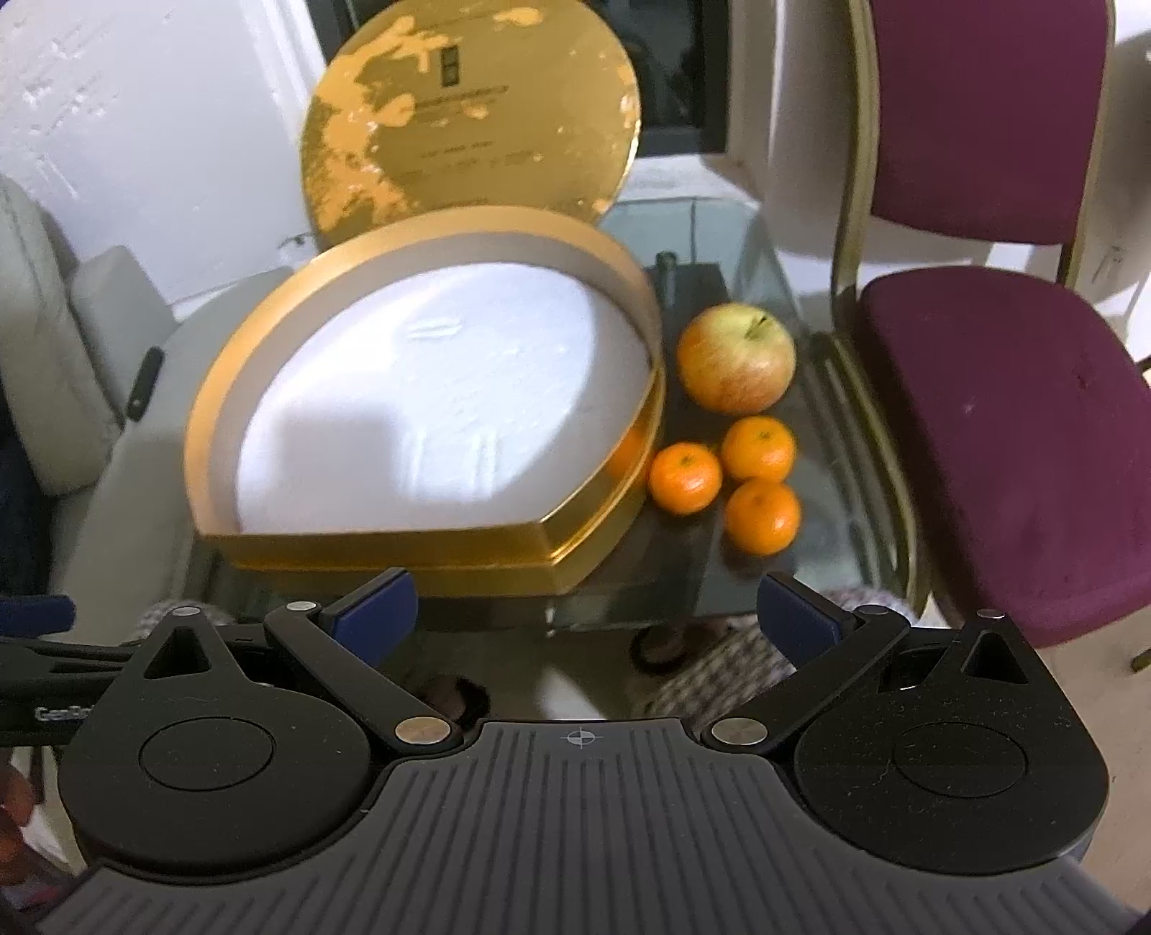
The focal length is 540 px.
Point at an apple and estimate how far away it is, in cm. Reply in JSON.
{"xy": [733, 355], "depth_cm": 32.6}
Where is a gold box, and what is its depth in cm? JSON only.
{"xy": [545, 557], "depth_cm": 28.1}
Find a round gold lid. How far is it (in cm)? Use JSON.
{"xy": [449, 102], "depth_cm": 43.2}
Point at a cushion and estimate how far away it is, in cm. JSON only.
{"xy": [1013, 397], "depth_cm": 35.6}
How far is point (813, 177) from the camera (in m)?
0.511
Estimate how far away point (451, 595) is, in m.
0.317
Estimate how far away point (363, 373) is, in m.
0.421
